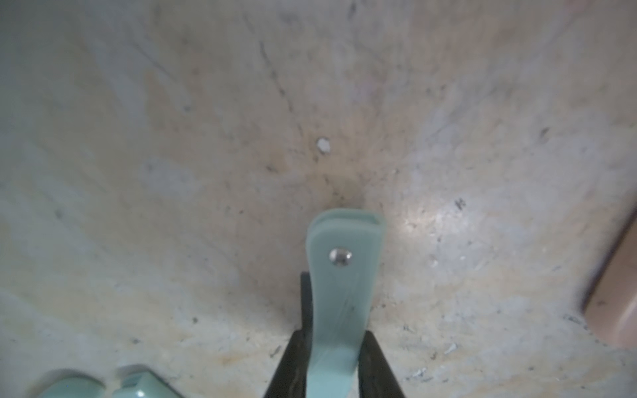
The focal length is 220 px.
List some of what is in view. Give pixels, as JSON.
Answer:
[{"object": "mint-green knife", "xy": [340, 286]}]

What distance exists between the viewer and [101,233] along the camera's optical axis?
75 mm

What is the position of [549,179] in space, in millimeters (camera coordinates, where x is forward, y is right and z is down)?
(65, 65, -8)

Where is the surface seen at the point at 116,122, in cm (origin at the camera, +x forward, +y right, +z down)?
(5.9, -5.5, -2.2)

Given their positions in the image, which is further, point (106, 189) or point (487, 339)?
point (487, 339)

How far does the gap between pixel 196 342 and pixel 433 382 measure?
11.8 centimetres

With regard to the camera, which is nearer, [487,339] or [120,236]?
[120,236]

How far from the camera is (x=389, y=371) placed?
69 mm

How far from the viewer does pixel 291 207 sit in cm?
7.0

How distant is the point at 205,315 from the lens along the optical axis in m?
0.093

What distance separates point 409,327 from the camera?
0.095 meters

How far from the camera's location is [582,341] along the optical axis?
0.099 metres

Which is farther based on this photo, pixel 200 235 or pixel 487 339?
pixel 487 339

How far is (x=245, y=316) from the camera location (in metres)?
0.093

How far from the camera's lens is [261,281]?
3.32 inches

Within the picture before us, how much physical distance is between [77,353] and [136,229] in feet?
0.287

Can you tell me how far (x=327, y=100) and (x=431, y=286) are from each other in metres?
0.072

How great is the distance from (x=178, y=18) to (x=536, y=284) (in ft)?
0.439
